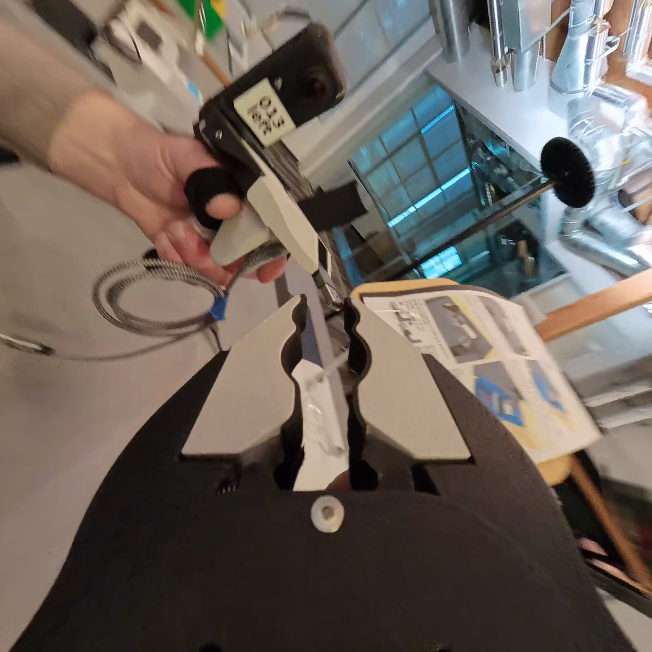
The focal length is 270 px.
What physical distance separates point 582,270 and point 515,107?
2.016m

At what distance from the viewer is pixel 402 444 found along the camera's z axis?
0.066 metres

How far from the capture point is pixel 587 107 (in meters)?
2.384

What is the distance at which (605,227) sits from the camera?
2690 mm

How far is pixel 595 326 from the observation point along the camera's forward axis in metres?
3.082

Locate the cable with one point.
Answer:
(140,322)

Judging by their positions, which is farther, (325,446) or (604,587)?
(604,587)

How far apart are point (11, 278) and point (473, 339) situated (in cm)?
54.7

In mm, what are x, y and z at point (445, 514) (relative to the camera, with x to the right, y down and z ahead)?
(22, 34, 50)

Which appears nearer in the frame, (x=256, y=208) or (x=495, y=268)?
(x=256, y=208)

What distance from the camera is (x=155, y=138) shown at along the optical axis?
0.186 metres

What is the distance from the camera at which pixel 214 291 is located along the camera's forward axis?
0.659 ft

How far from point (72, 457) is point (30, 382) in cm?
6.6

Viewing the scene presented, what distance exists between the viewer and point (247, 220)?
15.8 cm

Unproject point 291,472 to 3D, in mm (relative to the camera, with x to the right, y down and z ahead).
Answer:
(-46, 194, 362)

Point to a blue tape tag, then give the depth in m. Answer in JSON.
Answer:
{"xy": [220, 307], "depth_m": 0.216}

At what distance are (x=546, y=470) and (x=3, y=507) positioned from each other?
517 mm

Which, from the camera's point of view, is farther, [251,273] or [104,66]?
[104,66]

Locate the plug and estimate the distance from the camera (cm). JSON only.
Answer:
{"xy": [331, 292], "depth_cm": 14.7}

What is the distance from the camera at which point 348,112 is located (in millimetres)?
4648
